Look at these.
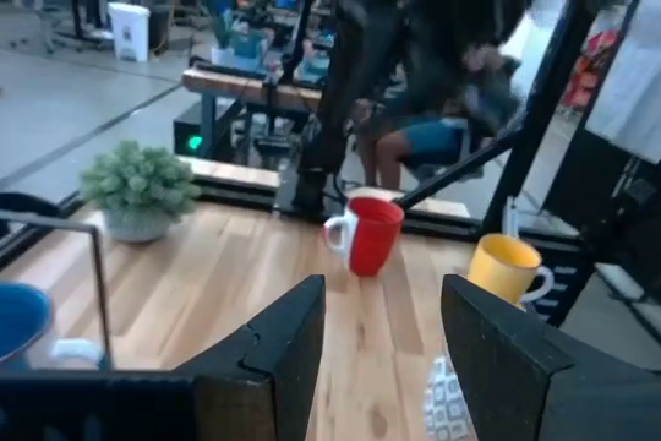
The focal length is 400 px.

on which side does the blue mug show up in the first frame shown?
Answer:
Left.
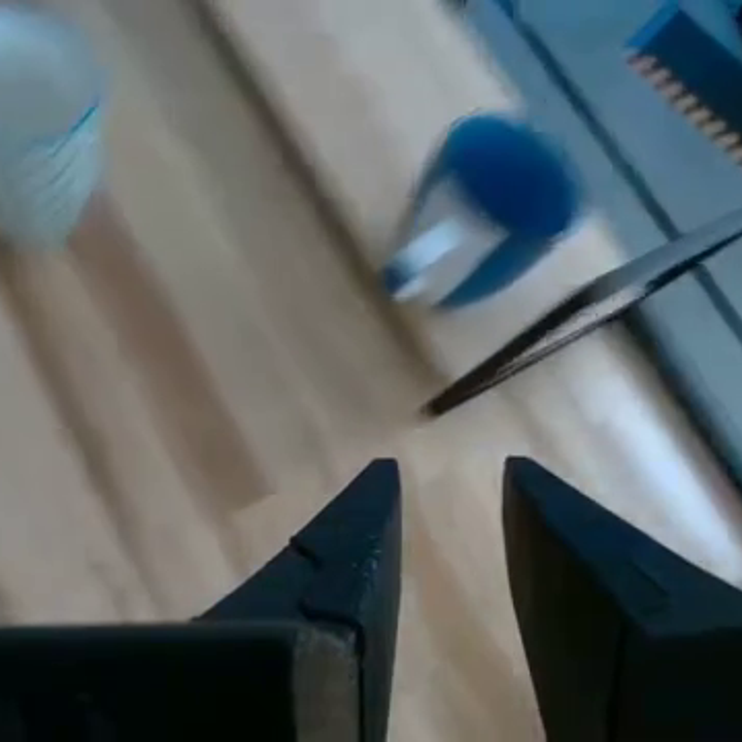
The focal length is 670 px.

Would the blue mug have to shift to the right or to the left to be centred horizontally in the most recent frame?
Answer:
Left.
